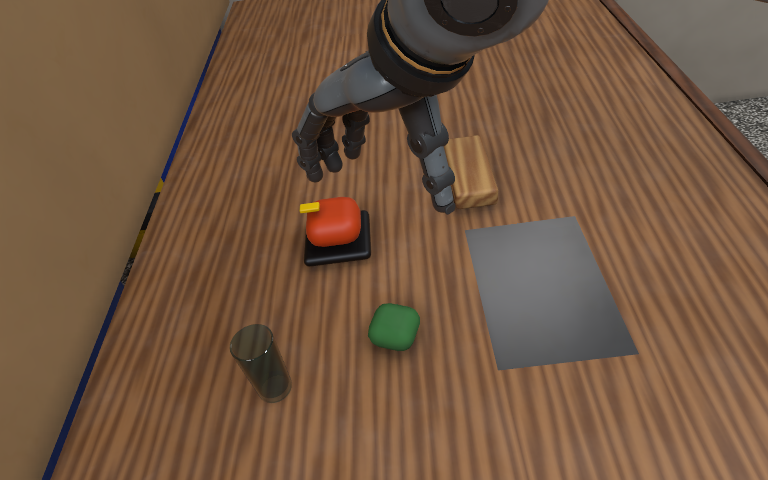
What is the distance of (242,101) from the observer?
3.498ft

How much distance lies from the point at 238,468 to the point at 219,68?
3.019 ft

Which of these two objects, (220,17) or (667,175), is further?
(220,17)

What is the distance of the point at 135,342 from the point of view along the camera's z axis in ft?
2.179

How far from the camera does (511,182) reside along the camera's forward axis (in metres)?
0.789

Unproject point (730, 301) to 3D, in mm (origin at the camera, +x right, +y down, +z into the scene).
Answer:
(389, 69, 598)

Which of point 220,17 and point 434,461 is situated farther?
point 220,17

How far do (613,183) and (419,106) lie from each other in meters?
0.486

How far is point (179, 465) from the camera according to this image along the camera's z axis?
0.543 meters

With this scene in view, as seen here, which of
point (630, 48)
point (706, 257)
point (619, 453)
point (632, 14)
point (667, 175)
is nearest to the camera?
point (619, 453)

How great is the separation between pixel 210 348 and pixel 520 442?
370 millimetres

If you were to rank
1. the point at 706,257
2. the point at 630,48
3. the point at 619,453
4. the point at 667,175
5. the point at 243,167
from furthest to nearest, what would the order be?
the point at 630,48 → the point at 243,167 → the point at 667,175 → the point at 706,257 → the point at 619,453

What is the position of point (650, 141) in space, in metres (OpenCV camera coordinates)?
(0.408, -0.151, 0.816)

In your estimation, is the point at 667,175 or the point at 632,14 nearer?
the point at 667,175

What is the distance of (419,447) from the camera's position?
525mm

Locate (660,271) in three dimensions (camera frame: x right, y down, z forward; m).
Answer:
(0.332, 0.038, 0.640)

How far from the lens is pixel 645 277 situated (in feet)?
2.088

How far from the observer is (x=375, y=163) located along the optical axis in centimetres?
86.4

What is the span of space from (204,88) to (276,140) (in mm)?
295

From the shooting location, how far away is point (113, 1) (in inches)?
32.63

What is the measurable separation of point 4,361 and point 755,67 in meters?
2.744

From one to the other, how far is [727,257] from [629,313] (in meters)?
0.154

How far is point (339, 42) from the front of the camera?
120.3cm
